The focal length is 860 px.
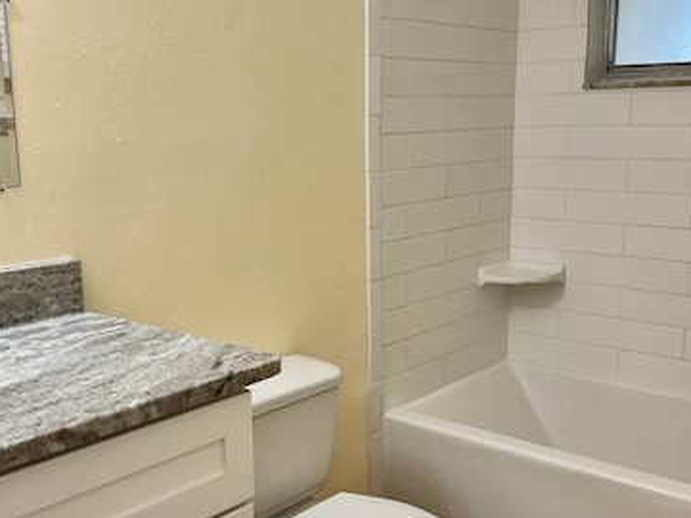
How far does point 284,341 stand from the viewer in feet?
7.19

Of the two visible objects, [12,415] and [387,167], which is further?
[387,167]

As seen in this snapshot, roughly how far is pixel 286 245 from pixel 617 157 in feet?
3.88

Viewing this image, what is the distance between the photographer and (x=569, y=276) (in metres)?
2.88

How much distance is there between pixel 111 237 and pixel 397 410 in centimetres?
111

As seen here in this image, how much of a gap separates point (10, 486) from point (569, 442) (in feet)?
7.35

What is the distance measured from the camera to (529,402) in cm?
298

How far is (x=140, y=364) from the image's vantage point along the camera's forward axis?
4.21 feet

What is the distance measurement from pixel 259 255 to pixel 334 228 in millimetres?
274

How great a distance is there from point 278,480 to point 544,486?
2.46 feet

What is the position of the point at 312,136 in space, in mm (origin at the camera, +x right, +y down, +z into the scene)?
(-84, -312, 2205)

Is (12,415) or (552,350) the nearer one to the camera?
(12,415)

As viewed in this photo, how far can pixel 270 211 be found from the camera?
2120mm

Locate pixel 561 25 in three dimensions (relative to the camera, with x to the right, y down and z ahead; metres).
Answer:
(0.69, -0.75, 2.79)

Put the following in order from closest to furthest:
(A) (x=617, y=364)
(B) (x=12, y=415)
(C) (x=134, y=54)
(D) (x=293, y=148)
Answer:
1. (B) (x=12, y=415)
2. (C) (x=134, y=54)
3. (D) (x=293, y=148)
4. (A) (x=617, y=364)

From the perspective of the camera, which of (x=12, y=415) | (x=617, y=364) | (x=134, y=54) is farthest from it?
(x=617, y=364)

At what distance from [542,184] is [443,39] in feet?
2.13

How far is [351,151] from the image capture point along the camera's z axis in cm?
232

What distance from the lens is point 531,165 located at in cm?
293

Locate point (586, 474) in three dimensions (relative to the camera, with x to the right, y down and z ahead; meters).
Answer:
(0.61, 0.54, 2.15)

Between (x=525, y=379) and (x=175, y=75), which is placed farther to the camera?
(x=525, y=379)

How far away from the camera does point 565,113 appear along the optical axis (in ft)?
9.26

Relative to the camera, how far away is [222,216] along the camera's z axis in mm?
2000
